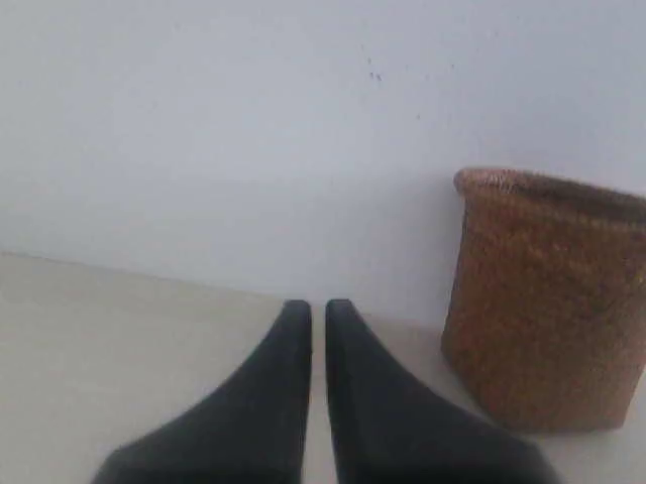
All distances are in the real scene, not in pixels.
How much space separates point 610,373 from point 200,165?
0.528m

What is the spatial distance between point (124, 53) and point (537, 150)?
543mm

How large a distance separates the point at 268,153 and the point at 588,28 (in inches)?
16.62

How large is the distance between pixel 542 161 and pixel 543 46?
0.467ft

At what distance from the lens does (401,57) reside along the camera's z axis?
2.047 ft

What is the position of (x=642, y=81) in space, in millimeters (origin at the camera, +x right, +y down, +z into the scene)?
(398, -172, 621)

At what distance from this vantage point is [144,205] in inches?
27.05

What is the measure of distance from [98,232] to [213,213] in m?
0.168

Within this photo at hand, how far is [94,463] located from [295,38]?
0.497 meters

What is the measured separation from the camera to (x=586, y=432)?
53.2 cm

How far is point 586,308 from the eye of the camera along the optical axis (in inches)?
18.07

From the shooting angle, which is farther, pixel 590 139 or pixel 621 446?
pixel 590 139

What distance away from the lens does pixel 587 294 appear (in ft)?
1.490

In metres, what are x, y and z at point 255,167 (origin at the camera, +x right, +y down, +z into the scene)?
(-0.087, -0.069, 0.663)

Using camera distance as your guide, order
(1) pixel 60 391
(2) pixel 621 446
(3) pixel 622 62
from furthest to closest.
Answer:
(3) pixel 622 62 > (2) pixel 621 446 > (1) pixel 60 391

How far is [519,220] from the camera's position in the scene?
46.4 centimetres

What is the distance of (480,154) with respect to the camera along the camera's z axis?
2.143ft

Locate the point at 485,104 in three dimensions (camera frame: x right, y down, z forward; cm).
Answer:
(20.9, -14.7, 63.6)

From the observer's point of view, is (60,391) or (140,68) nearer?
(60,391)

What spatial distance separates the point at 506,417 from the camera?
516mm

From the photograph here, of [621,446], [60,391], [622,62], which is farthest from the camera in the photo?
[622,62]

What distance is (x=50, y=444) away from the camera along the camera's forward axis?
39.3 cm

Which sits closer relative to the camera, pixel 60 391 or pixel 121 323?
pixel 60 391
